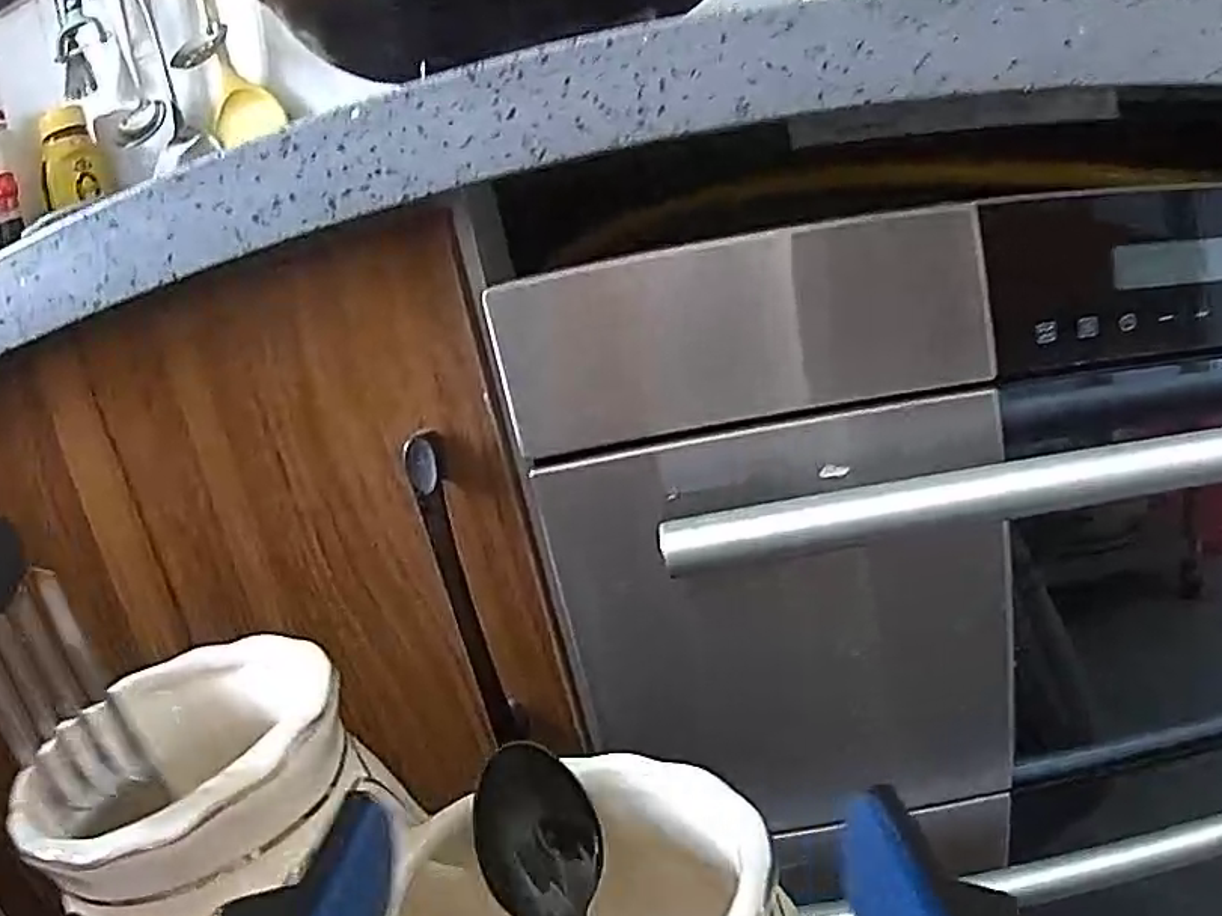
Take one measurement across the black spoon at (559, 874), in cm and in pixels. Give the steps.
Physical span: about 2.4 cm
Endpoints: (486, 885), (602, 869)
Apparent span = sqrt((602 - 486)^2 + (885 - 869)^2) = 117 px
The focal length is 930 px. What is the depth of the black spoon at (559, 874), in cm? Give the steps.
Depth = focal length * physical span / apparent span = 930 * 2.4 / 117 = 19.1 cm
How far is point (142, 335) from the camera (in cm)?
36.4
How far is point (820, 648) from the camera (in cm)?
40.7
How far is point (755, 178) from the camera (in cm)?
40.1
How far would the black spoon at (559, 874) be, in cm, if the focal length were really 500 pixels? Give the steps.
Depth = focal length * physical span / apparent span = 500 * 2.4 / 117 = 10.3 cm
